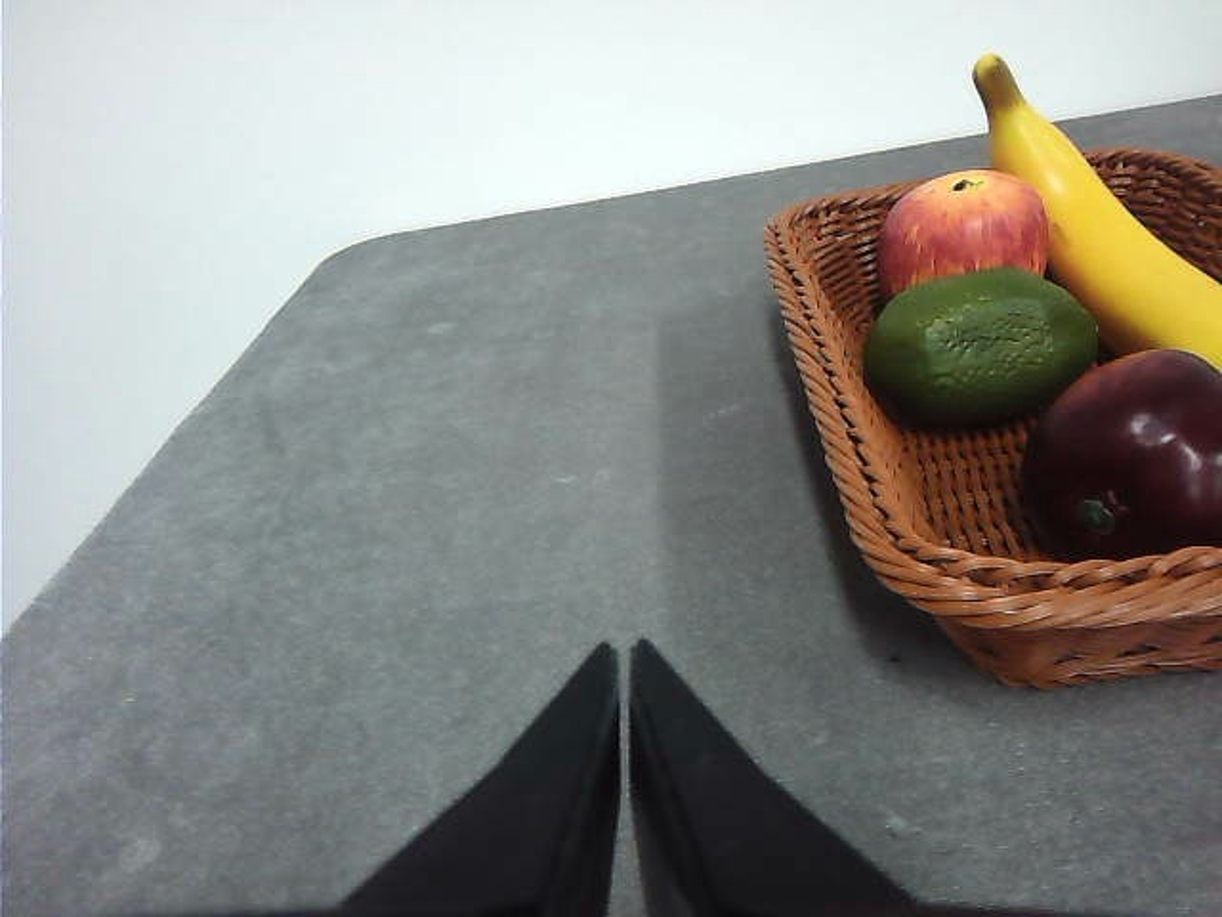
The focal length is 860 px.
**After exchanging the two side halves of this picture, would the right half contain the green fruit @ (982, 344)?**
No

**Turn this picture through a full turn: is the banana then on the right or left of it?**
Right

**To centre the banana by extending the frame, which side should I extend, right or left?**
Right

